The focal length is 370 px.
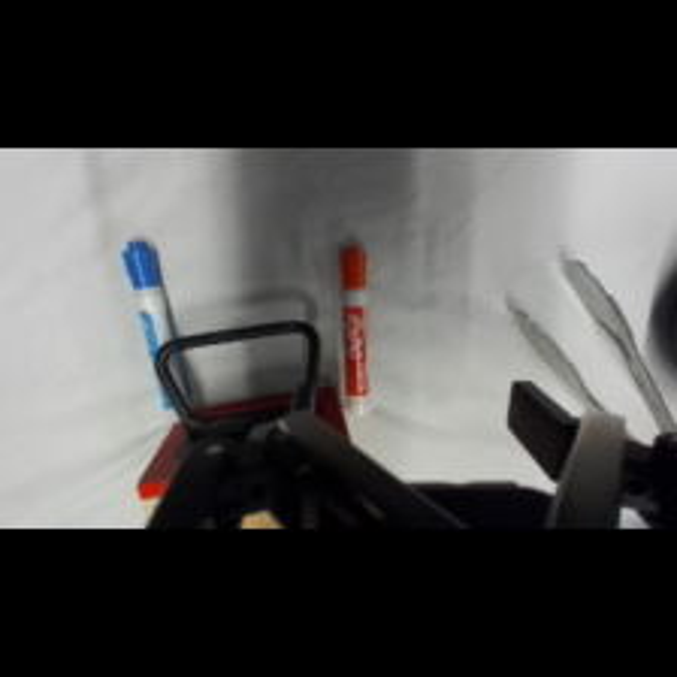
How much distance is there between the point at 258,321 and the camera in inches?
10.39

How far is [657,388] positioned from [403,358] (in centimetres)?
22.7

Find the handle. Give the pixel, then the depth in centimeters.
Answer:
(243,361), 27.0 centimeters

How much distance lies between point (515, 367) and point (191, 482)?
27.8 centimetres

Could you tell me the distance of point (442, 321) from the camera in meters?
0.28

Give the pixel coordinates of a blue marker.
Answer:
(146,321)

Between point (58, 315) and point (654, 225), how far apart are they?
43.9cm

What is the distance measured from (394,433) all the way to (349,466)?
0.737 feet

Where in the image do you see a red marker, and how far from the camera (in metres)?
(352, 336), 0.260 metres

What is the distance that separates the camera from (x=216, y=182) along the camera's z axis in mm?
237

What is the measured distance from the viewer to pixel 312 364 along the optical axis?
26.1cm

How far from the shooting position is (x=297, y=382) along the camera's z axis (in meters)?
0.28

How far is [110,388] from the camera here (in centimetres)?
26.3

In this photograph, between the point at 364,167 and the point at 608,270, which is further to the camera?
the point at 608,270

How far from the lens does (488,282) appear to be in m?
0.28

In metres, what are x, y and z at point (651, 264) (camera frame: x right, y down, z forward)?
(0.247, -0.063, 0.290)

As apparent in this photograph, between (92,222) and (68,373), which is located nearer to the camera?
(92,222)

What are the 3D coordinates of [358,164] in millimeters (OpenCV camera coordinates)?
(12, -120, 244)

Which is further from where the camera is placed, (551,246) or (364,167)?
(551,246)

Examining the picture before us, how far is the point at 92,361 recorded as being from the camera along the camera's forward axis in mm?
257
